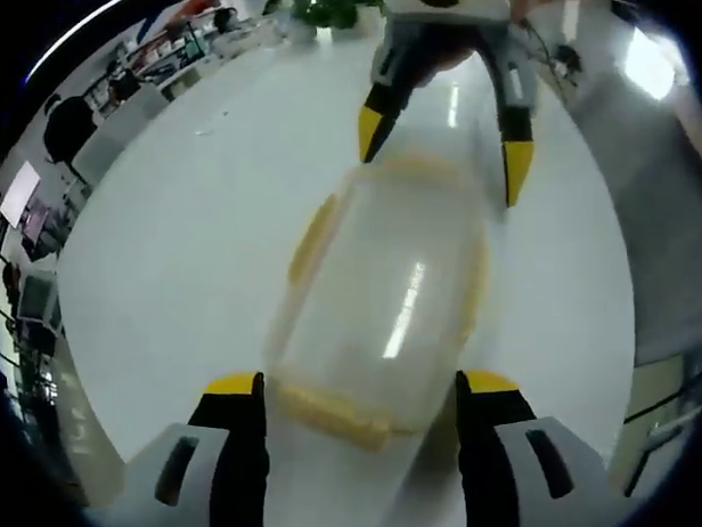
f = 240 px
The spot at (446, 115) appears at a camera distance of 231 mm.
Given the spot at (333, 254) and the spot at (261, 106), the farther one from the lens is the spot at (261, 106).
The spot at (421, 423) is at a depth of 112 mm.
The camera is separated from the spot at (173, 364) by 145 mm.
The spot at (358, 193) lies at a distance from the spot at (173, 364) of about 209 mm.
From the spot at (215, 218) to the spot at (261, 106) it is 228 mm.
